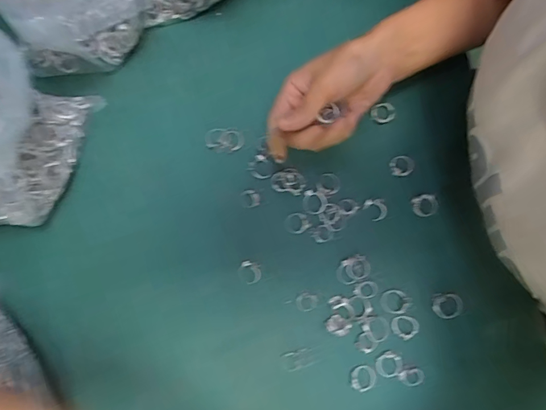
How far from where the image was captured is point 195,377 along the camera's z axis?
0.371 m

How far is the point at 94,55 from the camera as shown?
408mm

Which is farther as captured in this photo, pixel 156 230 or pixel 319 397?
pixel 156 230

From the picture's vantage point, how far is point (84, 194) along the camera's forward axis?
40.5 centimetres

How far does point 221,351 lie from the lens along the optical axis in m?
0.377

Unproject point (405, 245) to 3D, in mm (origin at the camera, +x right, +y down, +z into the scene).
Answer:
(132, 40, 380)

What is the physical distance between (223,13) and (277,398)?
410 millimetres

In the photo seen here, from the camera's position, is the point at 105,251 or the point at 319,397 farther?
the point at 105,251

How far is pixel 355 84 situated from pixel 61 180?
29.9 cm

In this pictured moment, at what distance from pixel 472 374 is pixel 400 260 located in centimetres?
12.1

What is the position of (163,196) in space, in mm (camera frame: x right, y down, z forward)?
(-120, -9, 418)

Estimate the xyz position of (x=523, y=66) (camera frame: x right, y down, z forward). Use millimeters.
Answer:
(161, -89, 246)

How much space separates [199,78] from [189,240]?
0.598ft

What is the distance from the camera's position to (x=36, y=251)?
15.38 inches

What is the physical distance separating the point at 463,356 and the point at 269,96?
1.091ft

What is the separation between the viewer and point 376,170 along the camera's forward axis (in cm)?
39.1

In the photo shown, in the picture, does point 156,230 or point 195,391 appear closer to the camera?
point 195,391

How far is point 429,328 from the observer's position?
14.30 inches

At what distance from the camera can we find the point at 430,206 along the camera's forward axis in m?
0.379

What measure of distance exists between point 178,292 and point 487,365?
1.007 ft

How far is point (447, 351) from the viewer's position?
36.0 cm
